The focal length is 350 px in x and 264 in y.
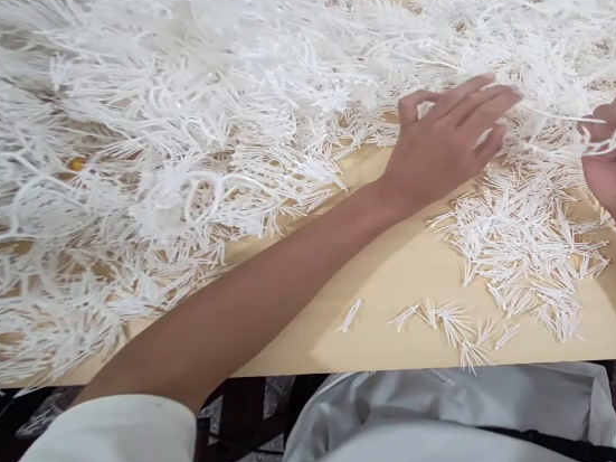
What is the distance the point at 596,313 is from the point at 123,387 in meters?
0.338

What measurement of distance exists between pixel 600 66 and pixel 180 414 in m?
0.509

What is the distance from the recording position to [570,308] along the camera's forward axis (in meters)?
0.263

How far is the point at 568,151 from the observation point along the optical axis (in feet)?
0.900

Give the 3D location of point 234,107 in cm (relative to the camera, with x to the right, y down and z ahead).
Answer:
(-4.9, -11.4, 26.7)

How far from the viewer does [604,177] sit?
0.715 ft

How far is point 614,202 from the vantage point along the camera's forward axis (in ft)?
0.699

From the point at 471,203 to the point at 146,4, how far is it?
0.303 meters

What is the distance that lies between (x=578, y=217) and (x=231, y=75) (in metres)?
0.323

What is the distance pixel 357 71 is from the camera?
0.284 m

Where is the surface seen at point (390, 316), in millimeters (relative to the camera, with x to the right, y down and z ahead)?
(69, 95, 309)

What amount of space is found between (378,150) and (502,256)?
0.179 metres

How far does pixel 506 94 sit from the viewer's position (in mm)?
216

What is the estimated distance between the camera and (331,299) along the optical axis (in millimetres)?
324

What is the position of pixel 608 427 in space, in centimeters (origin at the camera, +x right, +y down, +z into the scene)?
(29.3, 26.7, 31.6)

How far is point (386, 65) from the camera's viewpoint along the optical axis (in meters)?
0.290

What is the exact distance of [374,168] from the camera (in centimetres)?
34.2
